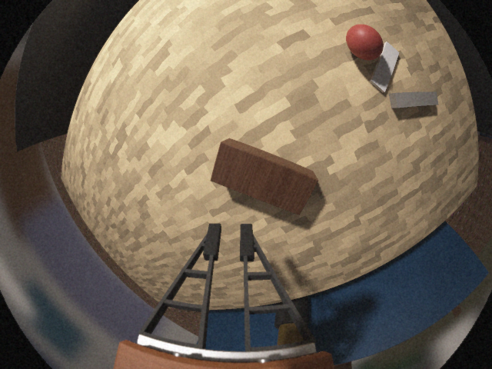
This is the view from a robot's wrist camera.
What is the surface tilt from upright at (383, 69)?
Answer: 90°
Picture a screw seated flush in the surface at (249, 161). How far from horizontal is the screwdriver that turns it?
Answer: 90°
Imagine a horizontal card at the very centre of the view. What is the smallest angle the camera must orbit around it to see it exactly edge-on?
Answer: 65°
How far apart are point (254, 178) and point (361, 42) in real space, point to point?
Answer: 17.1 centimeters
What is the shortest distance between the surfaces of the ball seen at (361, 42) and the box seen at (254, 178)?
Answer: 13.5 centimeters
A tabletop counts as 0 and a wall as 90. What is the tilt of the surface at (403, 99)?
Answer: 0°
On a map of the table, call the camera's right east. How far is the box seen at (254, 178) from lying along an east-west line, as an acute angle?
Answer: 19°
